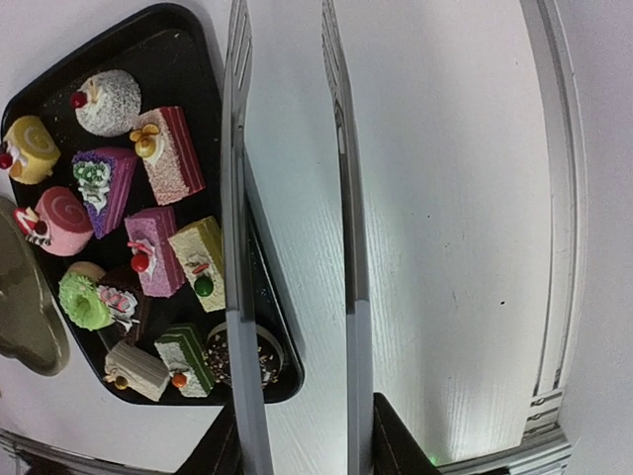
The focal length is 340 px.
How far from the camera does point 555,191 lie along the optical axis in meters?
0.237

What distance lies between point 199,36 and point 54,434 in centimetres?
68.5

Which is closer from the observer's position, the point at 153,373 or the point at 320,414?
the point at 153,373

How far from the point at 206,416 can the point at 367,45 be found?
394 millimetres

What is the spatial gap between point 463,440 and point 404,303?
216 millimetres

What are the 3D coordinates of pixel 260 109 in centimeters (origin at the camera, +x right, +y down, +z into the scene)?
(-3.5, -9.1, 22.9)

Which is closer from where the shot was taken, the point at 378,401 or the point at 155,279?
the point at 378,401

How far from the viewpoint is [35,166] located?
0.224m

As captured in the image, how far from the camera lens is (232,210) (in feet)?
0.284

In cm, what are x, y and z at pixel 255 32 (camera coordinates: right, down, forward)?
(-3.8, -14.6, 21.0)

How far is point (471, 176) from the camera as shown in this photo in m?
0.228

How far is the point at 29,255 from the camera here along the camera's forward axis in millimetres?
283

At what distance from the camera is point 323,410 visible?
316 mm

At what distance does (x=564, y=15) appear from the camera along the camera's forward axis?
0.592 ft

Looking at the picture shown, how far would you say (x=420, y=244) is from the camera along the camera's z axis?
0.818 feet

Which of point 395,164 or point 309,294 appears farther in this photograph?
point 309,294

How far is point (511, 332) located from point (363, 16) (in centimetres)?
28.9

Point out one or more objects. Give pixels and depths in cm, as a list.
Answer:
- metal rail (559, 247): 25.2 cm
